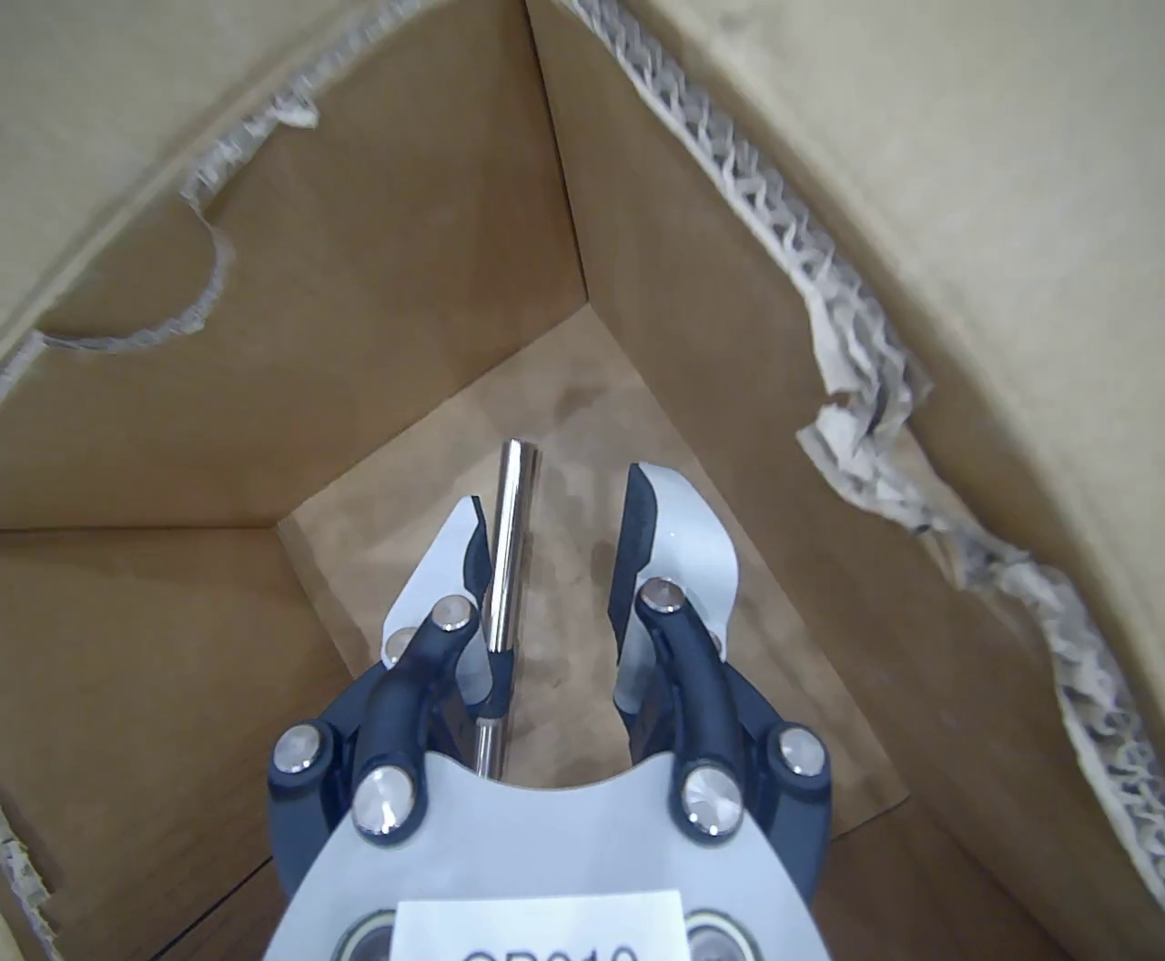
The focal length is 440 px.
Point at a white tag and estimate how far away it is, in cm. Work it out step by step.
Position in the image: (541, 929)
Edges: (396, 925), (685, 925)
Apparent size = 685 - 396 = 289 px
True size: about 3.5 cm
Depth = focal length * true size / apparent size = 440 * 3.5 / 289 = 5.3 cm
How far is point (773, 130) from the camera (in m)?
0.07
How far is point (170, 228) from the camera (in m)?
0.10
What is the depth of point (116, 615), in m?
0.15
